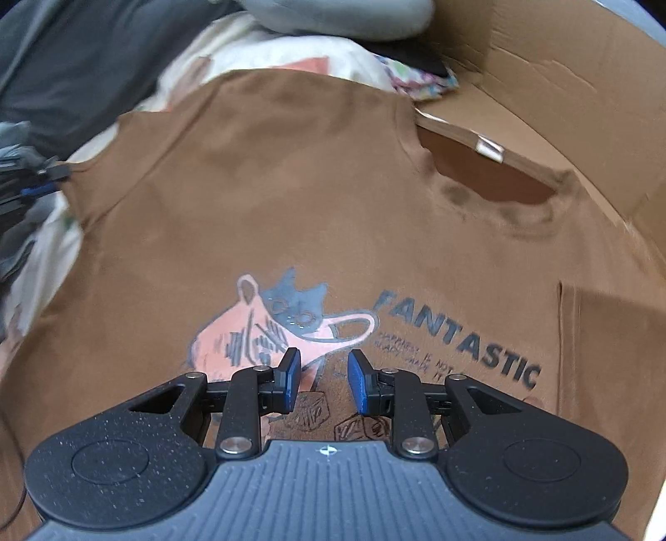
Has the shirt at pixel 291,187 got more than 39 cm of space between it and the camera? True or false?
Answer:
false
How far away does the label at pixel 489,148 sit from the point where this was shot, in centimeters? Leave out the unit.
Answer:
24.5
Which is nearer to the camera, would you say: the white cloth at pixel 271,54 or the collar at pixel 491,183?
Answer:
collar
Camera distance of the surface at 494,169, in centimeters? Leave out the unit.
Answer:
23.6
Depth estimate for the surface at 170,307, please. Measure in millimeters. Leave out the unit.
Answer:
197
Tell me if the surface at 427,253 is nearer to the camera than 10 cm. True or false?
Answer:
false
